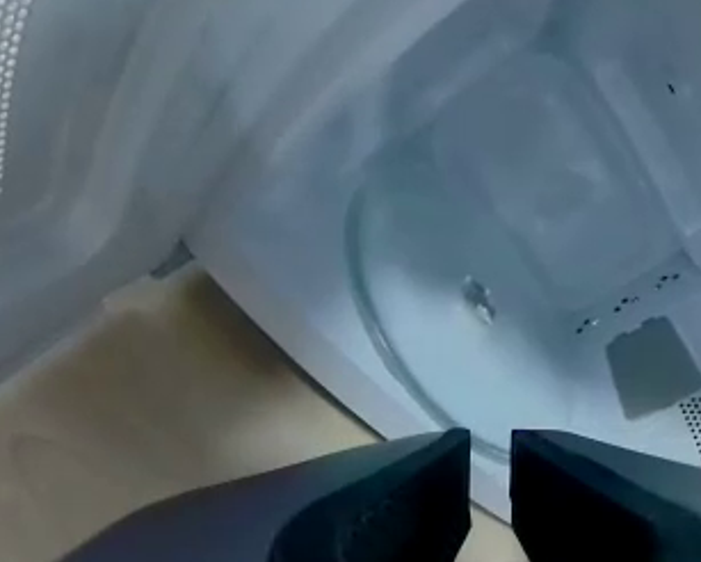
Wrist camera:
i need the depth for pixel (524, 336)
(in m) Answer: 0.267 meters
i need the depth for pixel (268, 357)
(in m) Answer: 0.185 meters
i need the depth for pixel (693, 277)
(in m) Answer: 0.224 meters
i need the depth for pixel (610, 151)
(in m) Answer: 0.254 meters
